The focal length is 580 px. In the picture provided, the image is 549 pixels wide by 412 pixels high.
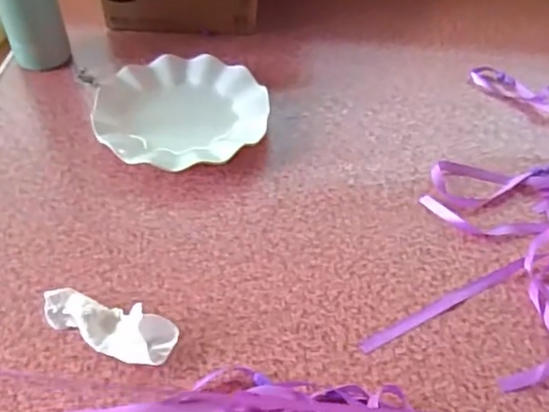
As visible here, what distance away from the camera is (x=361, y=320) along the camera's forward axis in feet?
1.54

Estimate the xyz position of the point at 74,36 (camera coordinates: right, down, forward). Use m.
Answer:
(-0.265, -0.225, 0.756)

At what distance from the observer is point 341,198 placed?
558 mm

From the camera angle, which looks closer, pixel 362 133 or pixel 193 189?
pixel 193 189

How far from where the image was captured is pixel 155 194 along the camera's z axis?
21.72 inches

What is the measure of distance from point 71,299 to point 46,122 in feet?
0.81

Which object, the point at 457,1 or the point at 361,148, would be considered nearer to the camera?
the point at 361,148

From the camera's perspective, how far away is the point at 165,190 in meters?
0.56

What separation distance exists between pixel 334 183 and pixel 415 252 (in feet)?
0.35

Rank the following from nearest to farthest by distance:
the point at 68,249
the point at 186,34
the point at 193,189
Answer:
the point at 68,249
the point at 193,189
the point at 186,34

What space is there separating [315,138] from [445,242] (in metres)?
0.18

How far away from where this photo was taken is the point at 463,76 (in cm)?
70.5

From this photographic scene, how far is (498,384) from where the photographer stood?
1.431 ft

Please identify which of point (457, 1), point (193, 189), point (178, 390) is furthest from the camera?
point (457, 1)

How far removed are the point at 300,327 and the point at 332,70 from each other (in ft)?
1.17

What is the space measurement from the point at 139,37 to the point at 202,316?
419 mm

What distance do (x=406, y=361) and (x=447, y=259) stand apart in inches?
4.36

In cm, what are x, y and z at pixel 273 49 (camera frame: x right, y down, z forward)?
(-0.2, -19.8, 73.0)

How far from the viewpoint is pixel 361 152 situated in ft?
1.98

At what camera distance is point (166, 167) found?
556 mm

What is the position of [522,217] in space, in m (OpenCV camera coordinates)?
(0.235, 0.011, 0.553)

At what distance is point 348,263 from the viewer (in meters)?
0.51

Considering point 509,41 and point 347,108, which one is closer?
point 347,108
